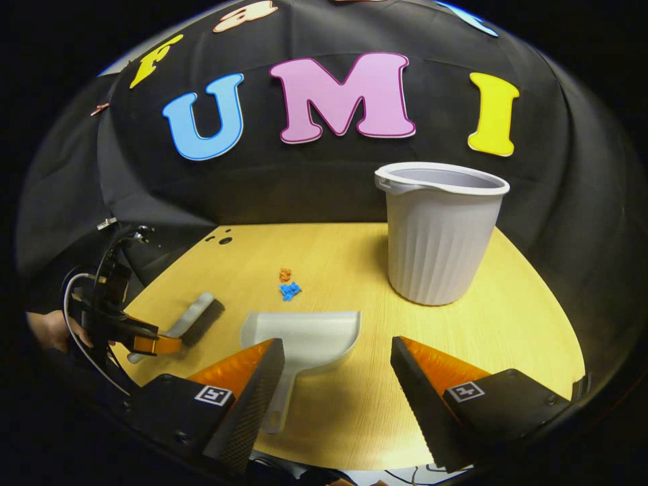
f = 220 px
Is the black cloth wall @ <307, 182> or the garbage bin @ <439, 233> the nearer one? The garbage bin
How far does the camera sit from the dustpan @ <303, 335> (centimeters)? 33.9 cm
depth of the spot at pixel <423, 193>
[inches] 10.0 in
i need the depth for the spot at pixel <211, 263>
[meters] 0.586 m
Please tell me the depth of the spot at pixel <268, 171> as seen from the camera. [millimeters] 595 mm
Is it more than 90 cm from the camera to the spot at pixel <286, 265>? No
